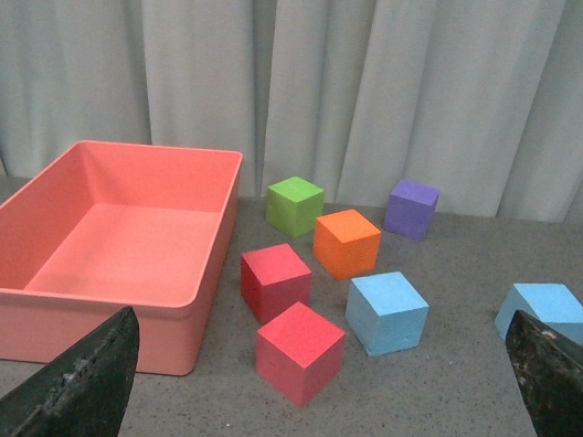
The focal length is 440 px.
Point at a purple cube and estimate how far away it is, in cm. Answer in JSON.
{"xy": [413, 199], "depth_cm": 62.9}
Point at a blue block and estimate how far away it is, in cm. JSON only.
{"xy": [385, 311], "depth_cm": 43.1}
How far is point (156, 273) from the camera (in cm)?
55.2
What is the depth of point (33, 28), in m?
0.646
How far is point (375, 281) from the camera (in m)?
0.471
